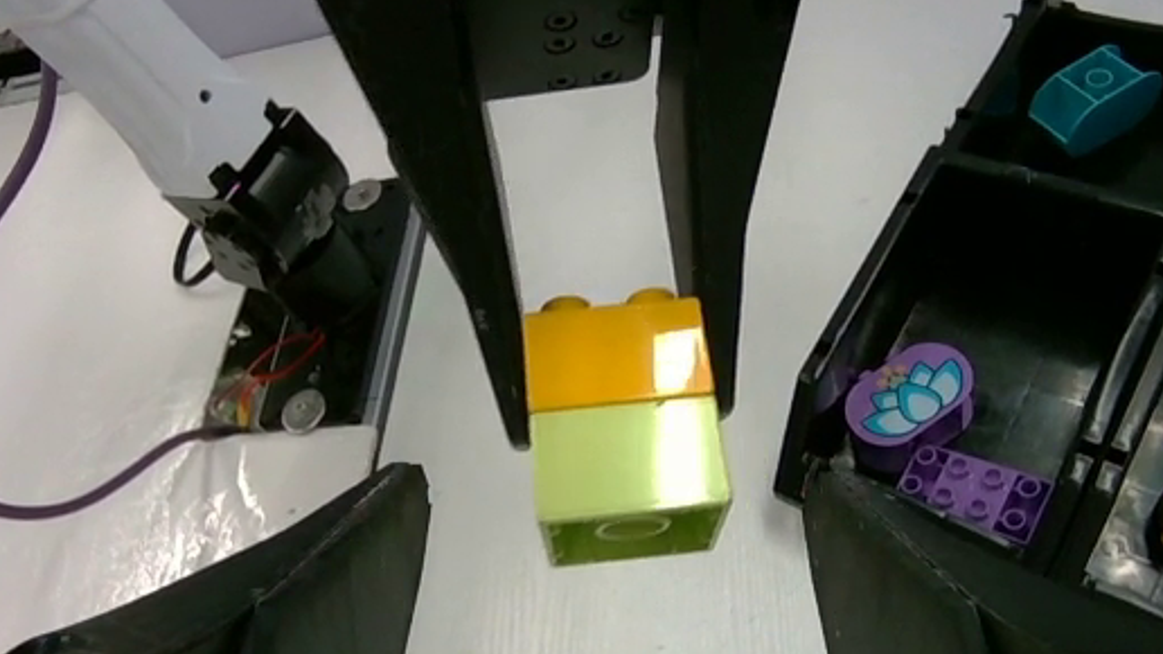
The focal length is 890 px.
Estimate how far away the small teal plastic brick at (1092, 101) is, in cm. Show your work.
Real size ≈ 5.4 cm
Edges: (1057, 138), (1130, 64)
Size in pixels = sqrt((1130 - 1057)^2 + (138 - 64)^2) = 104 px
Depth = focal length * real size / size in pixels = 890 * 5.4 / 104 = 46.2 cm
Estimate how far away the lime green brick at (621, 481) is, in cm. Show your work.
Real size ≈ 3.1 cm
Edges: (535, 491), (725, 470)
Size in pixels = sqrt((725 - 535)^2 + (491 - 470)^2) = 191 px
Depth = focal length * real size / size in pixels = 890 * 3.1 / 191 = 14.4 cm
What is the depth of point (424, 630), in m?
0.458
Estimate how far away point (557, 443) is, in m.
0.145
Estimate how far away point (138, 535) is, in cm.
53.8
